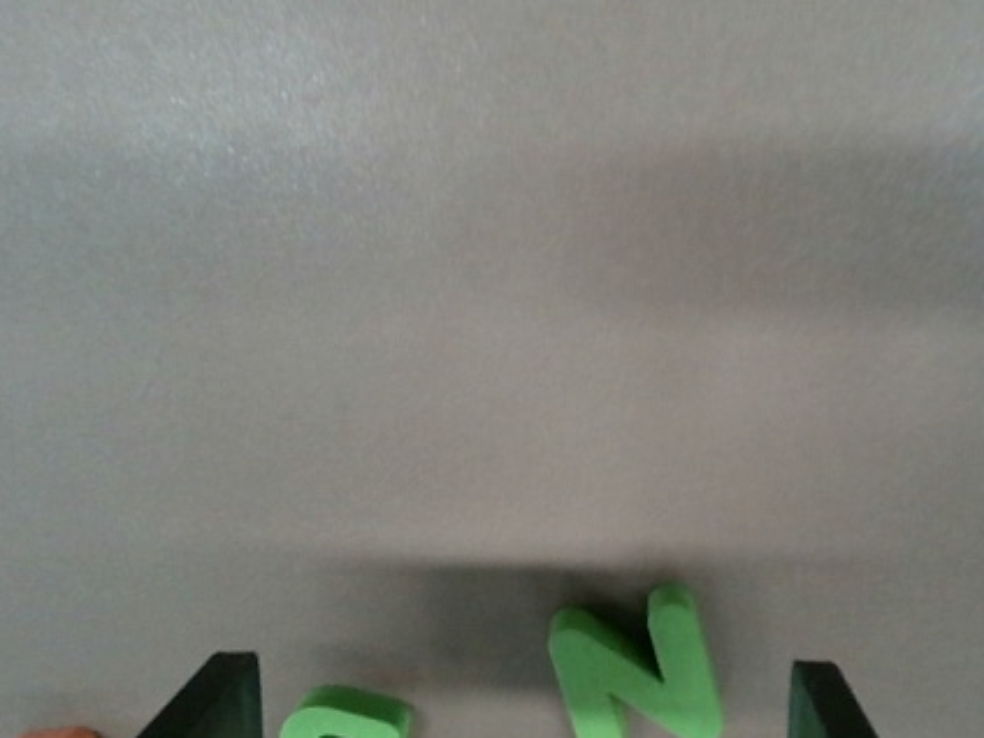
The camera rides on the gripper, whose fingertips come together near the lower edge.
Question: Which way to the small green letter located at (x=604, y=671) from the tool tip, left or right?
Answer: right

